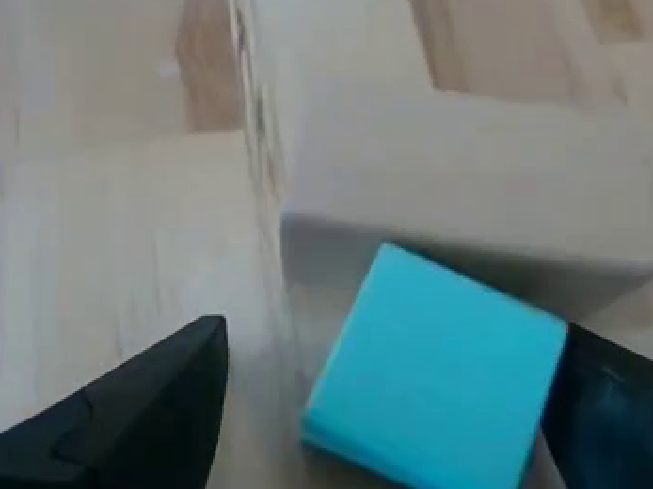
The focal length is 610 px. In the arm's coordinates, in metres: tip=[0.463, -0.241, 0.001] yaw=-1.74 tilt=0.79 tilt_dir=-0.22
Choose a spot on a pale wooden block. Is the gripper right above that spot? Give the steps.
Pale wooden block: pixel (478, 196)
Spot straight below the gripper: (386, 347)
Error right in the image ≈ 0.012 m
Error up in the image ≈ 0.017 m
Image right, in the arm's axes = (cos(yaw), sin(yaw)) = (cos(-1.74), sin(-1.74)) = (-0.168, -0.986)
Image up, in the arm's axes = (-sin(yaw), cos(yaw)) = (0.986, -0.168)
Move = error right × image right + error up × image up = 0.012 × (-0.168, -0.986) + 0.017 × (0.986, -0.168) = (0.015, -0.015) m
Target = tip + move = (0.463, -0.241) + (0.015, -0.015) = (0.478, -0.256) m
Distance to move = √(0.015² + (-0.015)²) = 0.021 m
Lined up (within 0.02 m)? 0.021 ≥ 0.02, so no
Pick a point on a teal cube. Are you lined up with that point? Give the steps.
Teal cube: pixel (435, 375)
Spot straight below the gripper: (386, 347)
Error right in the image ≈ 0.003 m
Error up in the image ≈ -0.011 m
Image right, in the arm's axes = (cos(yaw), sin(yaw)) = (cos(-1.74), sin(-1.74)) = (-0.168, -0.986)
Image up, in the arm's axes = (-sin(yaw), cos(yaw)) = (0.986, -0.168)
Move = error right × image right + error up × image up = 0.003 × (-0.168, -0.986) + (-0.011) × (0.986, -0.168) = (-0.011, -0.001) m
Target = tip + move = (0.463, -0.241) + (-0.011, -0.001) = (0.452, -0.242) m
Distance to move = √((-0.011)² + (-0.001)²) = 0.011 m
Lined up (within 0.02 m)? 0.011 < 0.02, so yes
